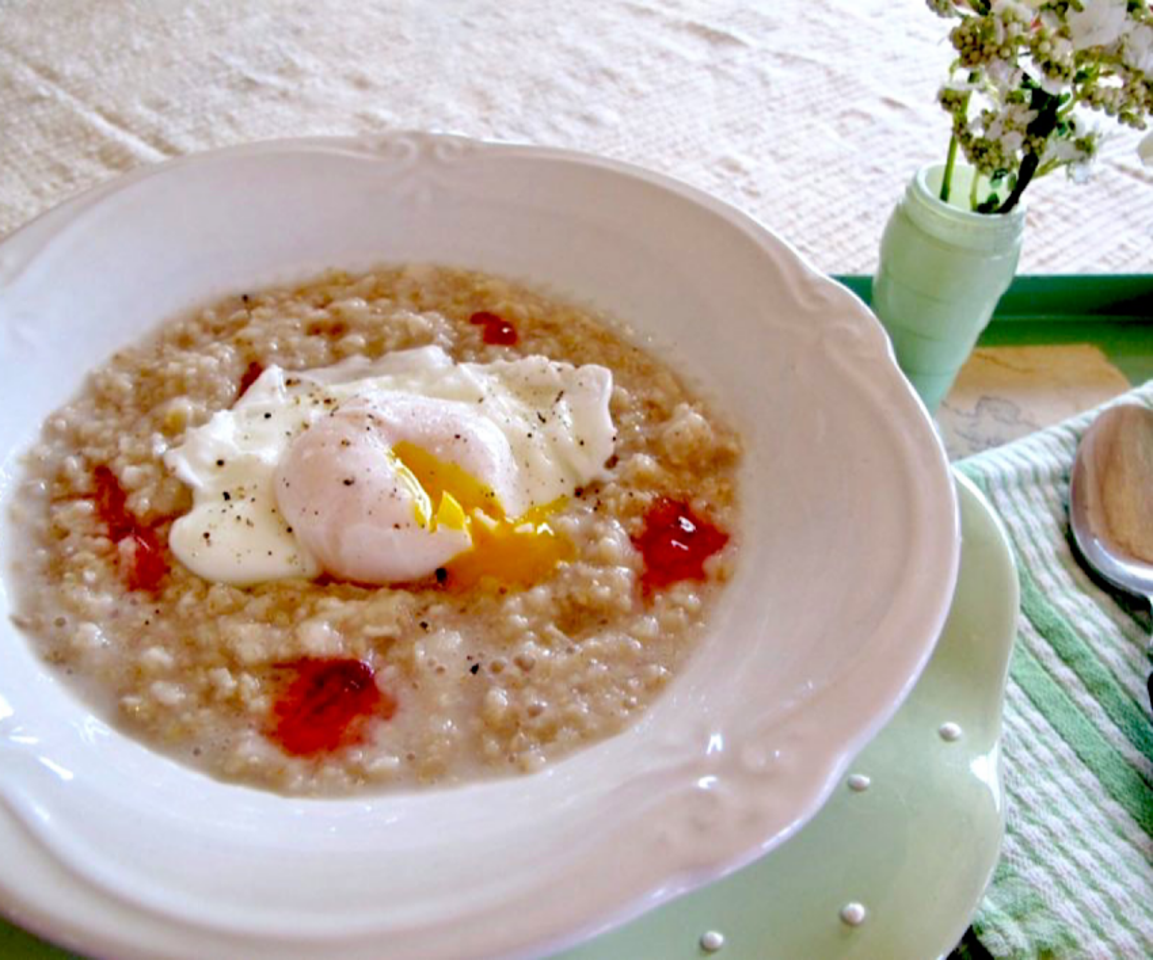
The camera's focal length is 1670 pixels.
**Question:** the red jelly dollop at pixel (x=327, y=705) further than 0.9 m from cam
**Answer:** no

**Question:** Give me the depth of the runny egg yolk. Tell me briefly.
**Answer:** Roughly 0.385 m.

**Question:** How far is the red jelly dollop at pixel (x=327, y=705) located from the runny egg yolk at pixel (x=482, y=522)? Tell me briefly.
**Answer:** About 0.058 m, straight-line.

